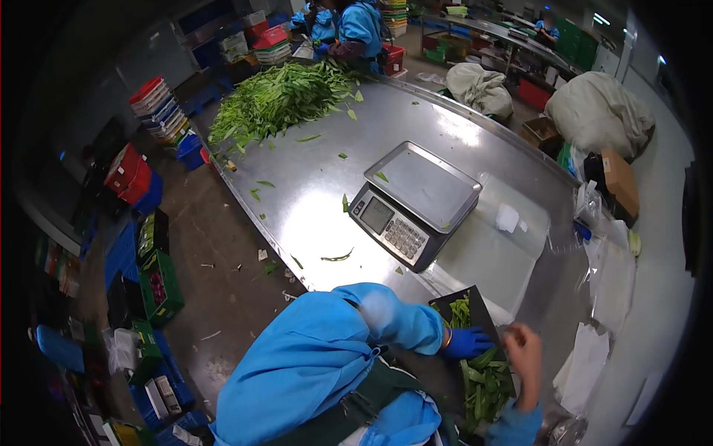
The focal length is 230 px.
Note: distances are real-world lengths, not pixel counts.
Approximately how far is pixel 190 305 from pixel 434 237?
1.821 meters

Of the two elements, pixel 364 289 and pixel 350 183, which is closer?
pixel 364 289

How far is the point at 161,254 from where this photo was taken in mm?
1505

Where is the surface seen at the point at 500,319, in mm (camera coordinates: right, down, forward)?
(425, 287, 511)

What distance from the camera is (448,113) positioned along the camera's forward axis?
98.1cm

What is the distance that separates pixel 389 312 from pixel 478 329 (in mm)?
287

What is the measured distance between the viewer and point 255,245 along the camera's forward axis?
1624mm

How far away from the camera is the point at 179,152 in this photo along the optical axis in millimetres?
1993

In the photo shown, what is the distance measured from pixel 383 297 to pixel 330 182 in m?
0.591

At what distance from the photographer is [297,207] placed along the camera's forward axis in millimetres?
825

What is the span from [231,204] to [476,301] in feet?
6.682

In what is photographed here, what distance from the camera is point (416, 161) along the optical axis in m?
0.728

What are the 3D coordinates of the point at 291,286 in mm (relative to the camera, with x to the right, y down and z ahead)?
(-399, 427, 1378)

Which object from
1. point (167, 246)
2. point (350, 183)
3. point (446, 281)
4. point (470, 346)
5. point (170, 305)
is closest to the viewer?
point (470, 346)

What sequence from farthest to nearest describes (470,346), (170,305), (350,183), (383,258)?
1. (170,305)
2. (350,183)
3. (383,258)
4. (470,346)

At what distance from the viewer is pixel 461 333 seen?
0.430m

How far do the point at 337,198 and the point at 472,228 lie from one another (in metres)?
0.483

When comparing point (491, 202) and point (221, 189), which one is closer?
point (491, 202)

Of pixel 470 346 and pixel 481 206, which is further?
pixel 481 206

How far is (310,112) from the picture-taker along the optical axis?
1091mm

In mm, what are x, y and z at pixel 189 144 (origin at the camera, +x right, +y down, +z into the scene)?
(-1978, -906, 2110)

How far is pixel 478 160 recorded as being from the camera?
0.816 m

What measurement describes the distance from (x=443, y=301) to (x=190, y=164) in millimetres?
2839
